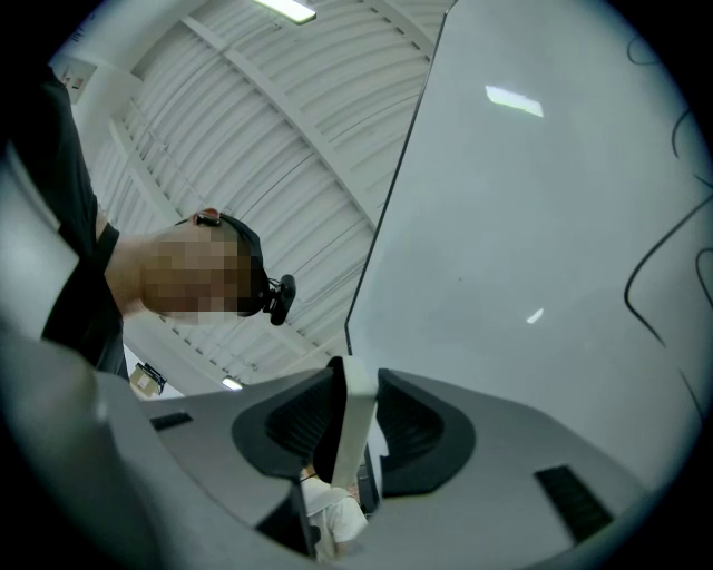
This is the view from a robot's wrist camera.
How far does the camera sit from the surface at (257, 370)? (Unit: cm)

220 centimetres.

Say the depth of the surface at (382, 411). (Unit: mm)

Roughly 85 millimetres from the viewpoint.

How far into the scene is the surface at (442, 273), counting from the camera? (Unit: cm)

Maybe 17 centimetres.

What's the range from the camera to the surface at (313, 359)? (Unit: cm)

Close to 198 centimetres.

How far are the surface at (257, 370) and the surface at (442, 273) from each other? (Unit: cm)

Just about 292 centimetres.

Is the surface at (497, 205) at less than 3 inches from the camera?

no

